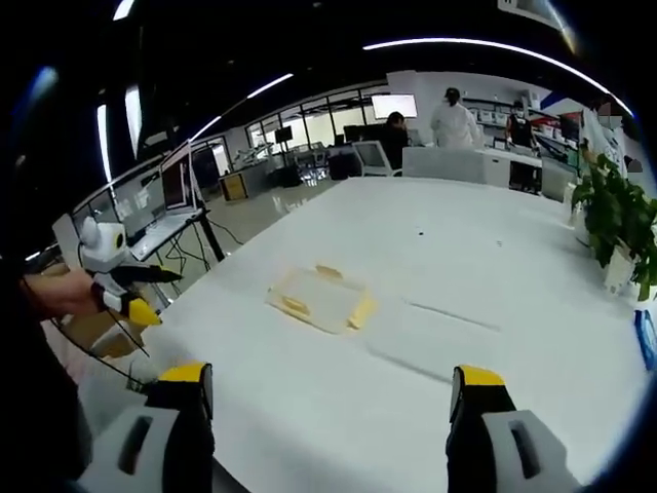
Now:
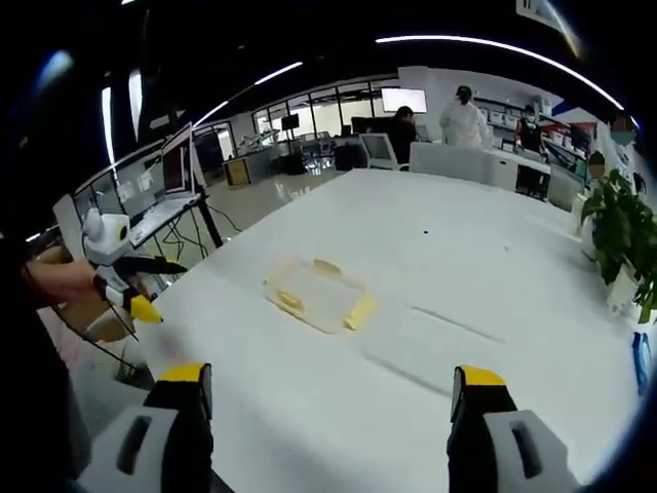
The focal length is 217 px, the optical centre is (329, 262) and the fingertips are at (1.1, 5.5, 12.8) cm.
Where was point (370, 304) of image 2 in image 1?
[369, 303]
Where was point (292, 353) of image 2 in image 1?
[298, 354]
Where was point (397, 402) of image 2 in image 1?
[403, 393]
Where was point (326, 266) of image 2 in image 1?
[328, 271]
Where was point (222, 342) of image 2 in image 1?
[228, 349]
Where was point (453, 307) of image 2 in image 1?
[450, 302]
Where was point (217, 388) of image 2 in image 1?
[218, 390]
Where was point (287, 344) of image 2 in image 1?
[294, 346]
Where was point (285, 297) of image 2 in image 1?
[291, 302]
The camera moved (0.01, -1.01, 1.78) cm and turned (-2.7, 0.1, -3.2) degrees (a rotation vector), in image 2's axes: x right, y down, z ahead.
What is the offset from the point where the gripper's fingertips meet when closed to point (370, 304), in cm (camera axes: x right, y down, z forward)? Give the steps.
In image 1: (369, 303)
Lens distortion: small
With the camera's turn undone = (369, 303) rotated by (2.7, -0.1, 3.2) degrees = (366, 295)
Shift in y = 295 - 304 = -9 px, too small to triangulate
Depth ~ 33.2 cm
Right of the camera ~ 6.4 cm
Down from the camera ~ 6.6 cm
Offset = (right, down, depth) - fingertips = (6.4, 6.6, 33.2) - (1.1, 5.5, 12.8) = (5.3, 1.1, 20.4) cm
Between the fingers? no
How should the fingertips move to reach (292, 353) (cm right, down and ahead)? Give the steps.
In image 1: (298, 354)
Lens distortion: small
With the camera's turn undone = (298, 354) rotated by (2.7, -0.1, 3.2) degrees = (293, 340)
Shift in y = 340 - 353 = -13 px
Pixels from centre = 340 - 262 = 78 px
Depth = (focal length * move down - pixels from centre * move ahead) / shift = (217 * (-1.01) - 78 * 1.78) / (-13) = (-219.17 - 138.84) / (-13) = -358.01 / (-13) = 27.5 cm
Right of the camera ~ -5.1 cm
Down from the camera ~ 12.5 cm
Offset = (right, down, depth) - fingertips = (-5.1, 12.5, 27.5) - (1.1, 5.5, 12.8) = (-6.2, 7.0, 14.7) cm
Between the fingers? no
